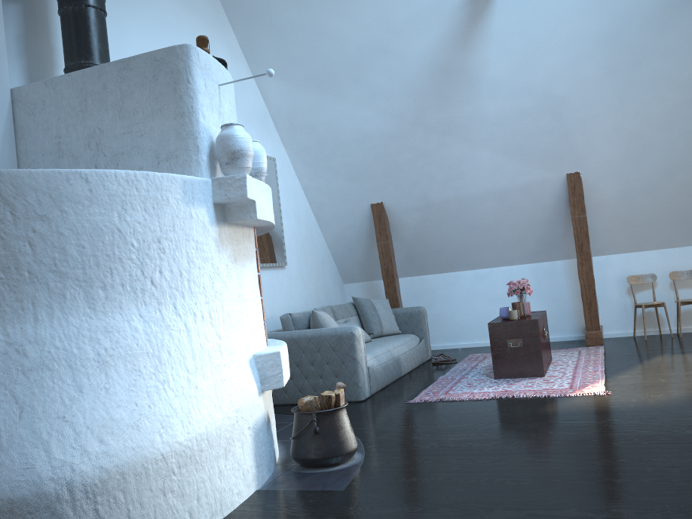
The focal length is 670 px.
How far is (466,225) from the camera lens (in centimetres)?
786

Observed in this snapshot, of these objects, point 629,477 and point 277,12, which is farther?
point 277,12

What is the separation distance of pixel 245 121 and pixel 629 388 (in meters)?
4.36

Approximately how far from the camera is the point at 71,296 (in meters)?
2.77

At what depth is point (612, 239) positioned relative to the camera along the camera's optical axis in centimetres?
757

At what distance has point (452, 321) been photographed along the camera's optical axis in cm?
838

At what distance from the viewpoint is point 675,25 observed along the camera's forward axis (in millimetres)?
5933

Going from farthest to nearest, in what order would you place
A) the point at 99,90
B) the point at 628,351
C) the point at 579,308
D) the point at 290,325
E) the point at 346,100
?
the point at 579,308 → the point at 346,100 → the point at 628,351 → the point at 290,325 → the point at 99,90

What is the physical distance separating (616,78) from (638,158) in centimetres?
94

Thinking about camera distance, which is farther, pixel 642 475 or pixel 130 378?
pixel 642 475

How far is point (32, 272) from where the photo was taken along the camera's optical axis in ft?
8.87

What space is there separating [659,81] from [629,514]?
4.97m

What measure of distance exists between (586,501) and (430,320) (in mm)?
5786

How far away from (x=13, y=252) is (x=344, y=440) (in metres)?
1.94

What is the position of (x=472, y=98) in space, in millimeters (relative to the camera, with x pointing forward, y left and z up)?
(6783, -1282, 1634)

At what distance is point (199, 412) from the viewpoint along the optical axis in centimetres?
295

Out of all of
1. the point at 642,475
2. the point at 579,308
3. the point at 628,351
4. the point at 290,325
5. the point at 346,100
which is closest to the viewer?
the point at 642,475

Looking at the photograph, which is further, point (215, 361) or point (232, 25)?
point (232, 25)

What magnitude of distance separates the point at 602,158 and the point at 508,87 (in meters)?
1.27

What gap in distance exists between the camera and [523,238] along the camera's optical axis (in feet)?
25.6

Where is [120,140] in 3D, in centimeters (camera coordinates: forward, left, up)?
(359, 121, 64)

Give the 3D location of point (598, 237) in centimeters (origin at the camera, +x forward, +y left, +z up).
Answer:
(759, -287, 25)

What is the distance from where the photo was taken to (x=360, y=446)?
4.03 meters
